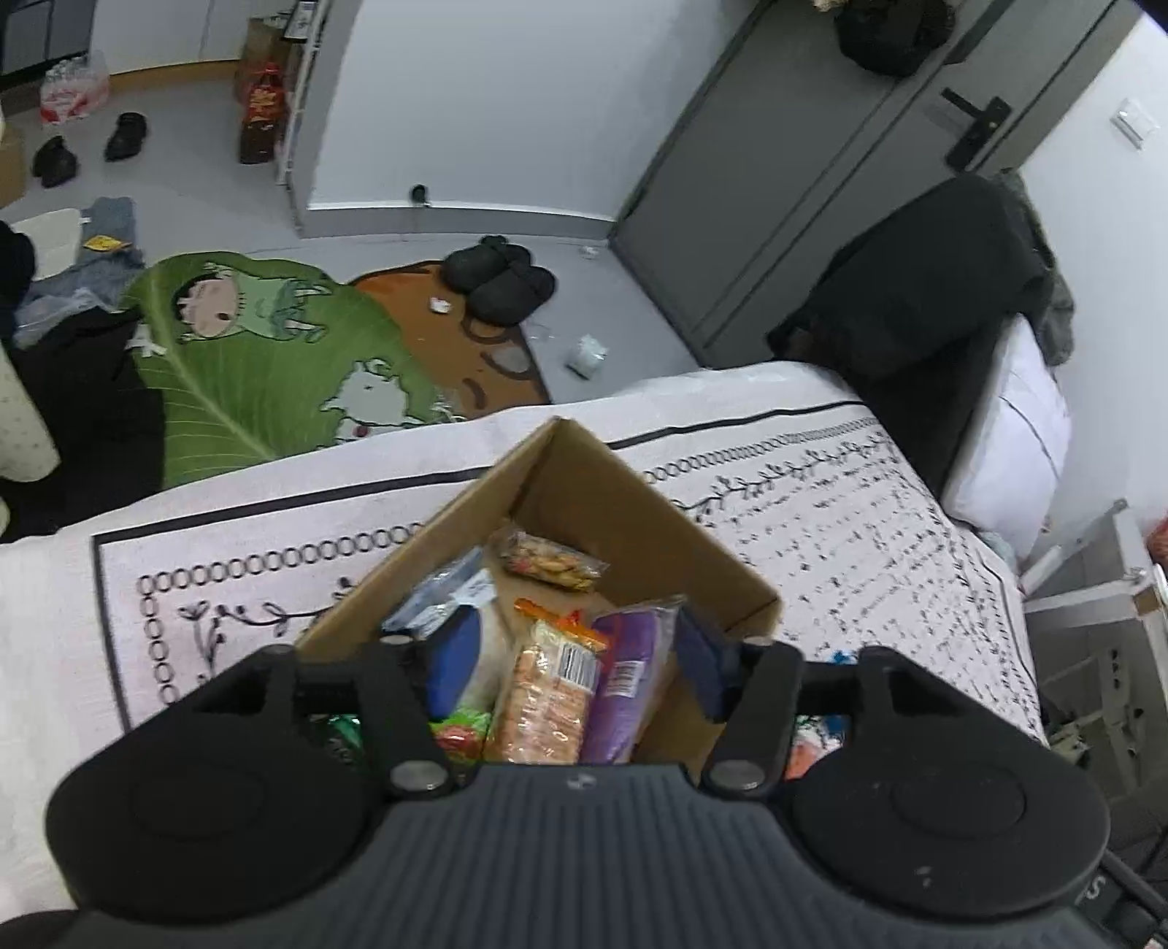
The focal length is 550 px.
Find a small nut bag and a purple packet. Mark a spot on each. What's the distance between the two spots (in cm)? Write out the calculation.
Small nut bag: pixel (547, 558), depth: about 30.6 cm
Purple packet: pixel (625, 686), depth: about 24.3 cm
Difference across the image: about 6.6 cm
Depth difference = 30.6 - 24.3 = 6.3 cm
Straight-line distance = sqrt(difference across the image^2 + depth difference^2) = sqrt(6.6^2 + 6.3^2) = 9.1 cm
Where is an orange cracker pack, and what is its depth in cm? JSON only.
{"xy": [547, 694], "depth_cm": 22.2}
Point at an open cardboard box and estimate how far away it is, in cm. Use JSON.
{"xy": [628, 504], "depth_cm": 28.4}
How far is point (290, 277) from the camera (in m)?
0.942
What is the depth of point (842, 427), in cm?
57.3
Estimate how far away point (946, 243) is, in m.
0.499
